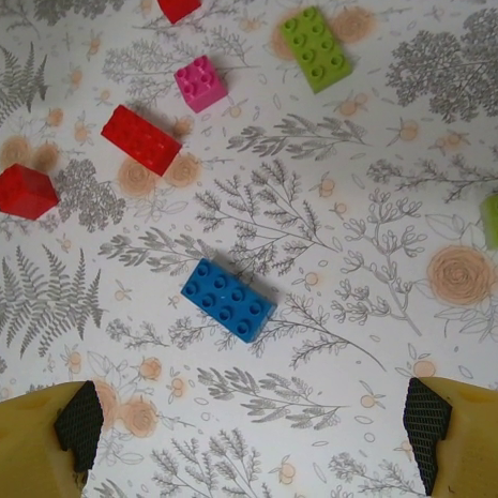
### To get to the blue brick seen at (228, 299), must the long green brick seen at (316, 48) move right or left in the picture?
left

### For moving the red cube brick seen at (23, 191) to the magenta brick seen at (200, 83), state the direction in the image: up or down.
up

### Would moving the long red brick seen at (140, 140) left or right bring it to the horizontal centre of the image?
right

### Which horizontal direction does the red cube brick seen at (23, 191) take toward the long green brick seen at (316, 48) in this image, right or left?
right

### How should the gripper move laterally to back off from the magenta brick seen at (200, 83): to the right or to the left?
right

### in the photo, does the long red brick seen at (140, 140) have to go down or up to get to the blue brick seen at (228, 299)?
down

